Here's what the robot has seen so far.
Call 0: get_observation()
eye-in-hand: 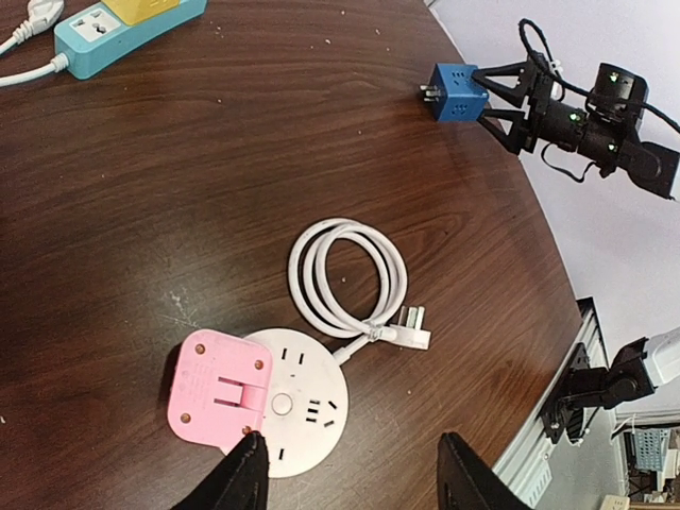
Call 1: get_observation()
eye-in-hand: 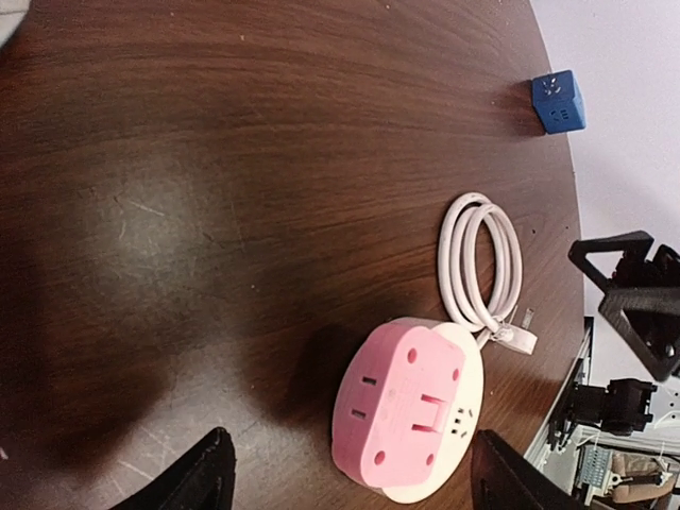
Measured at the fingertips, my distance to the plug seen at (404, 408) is 38 millimetres.
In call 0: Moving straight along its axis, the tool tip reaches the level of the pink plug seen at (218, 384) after 76 millimetres.
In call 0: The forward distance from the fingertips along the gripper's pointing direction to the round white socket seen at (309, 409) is 102 millimetres.
